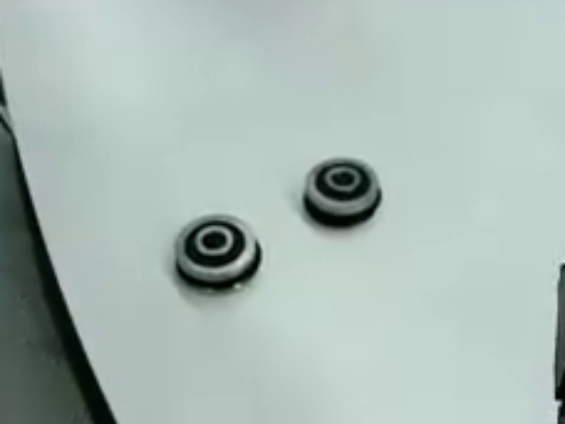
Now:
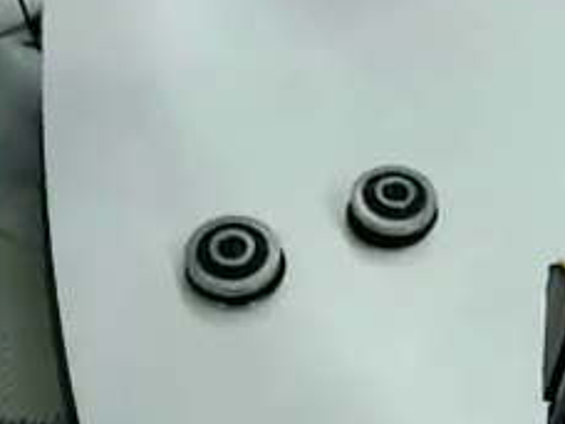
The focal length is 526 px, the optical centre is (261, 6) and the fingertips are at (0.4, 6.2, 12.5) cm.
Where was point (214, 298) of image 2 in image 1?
[202, 285]
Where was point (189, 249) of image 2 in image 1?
[177, 244]
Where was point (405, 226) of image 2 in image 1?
[354, 206]
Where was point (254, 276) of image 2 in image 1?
[235, 262]
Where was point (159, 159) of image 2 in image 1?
[135, 174]
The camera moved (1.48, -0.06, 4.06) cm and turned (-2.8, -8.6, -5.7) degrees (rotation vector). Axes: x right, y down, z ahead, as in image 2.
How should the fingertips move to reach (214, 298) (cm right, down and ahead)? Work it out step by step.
In image 1: (202, 285)
Lens distortion: significant, but it mostly cancels in the depth
With the camera's turn undone = (202, 285) rotated by (2.8, 8.6, 5.7) degrees = (256, 247)
Disparity in y = 247 - 298 = -51 px
Pixels from centre = 247 - 6 = 241 px
Depth = (focal length * move down - pixels from centre * move ahead) / disparity = (526 * (-0.06) - 241 * 4.06) / (-51) = (-31.56 - 978.46) / (-51) = -1010.02 / (-51) = 19.8 cm
Right of the camera: about -2.0 cm
Down from the camera: about 12.4 cm
Offset = (right, down, depth) - fingertips = (-2.0, 12.4, 19.8) - (0.4, 6.2, 12.5) = (-2.4, 6.2, 7.3) cm
Would closing now pinch that exact spot? no
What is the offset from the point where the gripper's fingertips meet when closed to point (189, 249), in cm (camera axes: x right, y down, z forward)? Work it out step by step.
In image 1: (177, 244)
Lens distortion: too large to triangulate
Depth by eye: about 20.9 cm
Right of the camera: about -3.1 cm
Down from the camera: about 10.5 cm
Offset = (right, down, depth) - fingertips = (-3.1, 10.5, 20.9) - (0.4, 6.2, 12.5) = (-3.5, 4.3, 8.4) cm
Would closing now pinch that exact spot? no
